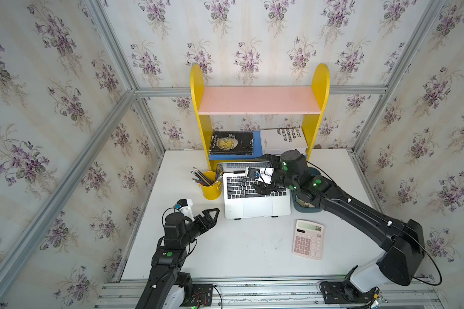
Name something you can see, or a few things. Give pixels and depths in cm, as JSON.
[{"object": "yellow pencil cup", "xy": [213, 192], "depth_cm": 96.4}, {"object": "pink calculator", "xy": [307, 241], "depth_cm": 85.9}, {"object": "pencils bundle in cup", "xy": [199, 178], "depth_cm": 93.8}, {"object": "black laptop stand", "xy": [237, 219], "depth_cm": 93.0}, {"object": "black book", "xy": [241, 143], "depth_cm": 103.6}]
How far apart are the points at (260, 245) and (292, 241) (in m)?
0.14
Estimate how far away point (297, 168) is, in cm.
56.0
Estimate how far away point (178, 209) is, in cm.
72.6
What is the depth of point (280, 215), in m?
0.94
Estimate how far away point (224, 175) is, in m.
0.93
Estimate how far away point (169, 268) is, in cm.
55.0
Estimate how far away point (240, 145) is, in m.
1.03
